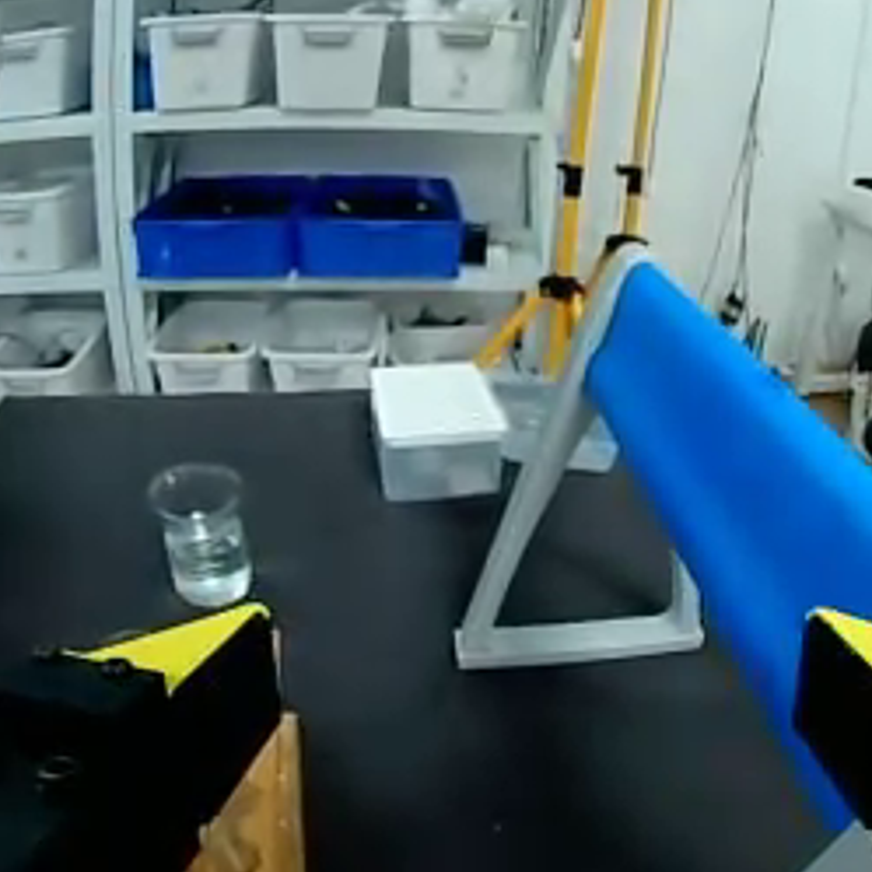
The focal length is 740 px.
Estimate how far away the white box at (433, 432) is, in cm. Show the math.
True size ≈ 10.9 cm
Edge pixels: (375, 438), (507, 425)
Size in the image = √((507 - 375)² + (438 - 425)²) = 133 px
Depth = focal length × true size / size in the image = 740 × 10.9 / 133 = 60.6 cm
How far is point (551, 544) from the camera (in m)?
0.57
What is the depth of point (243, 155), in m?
2.17
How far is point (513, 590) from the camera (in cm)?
51.5
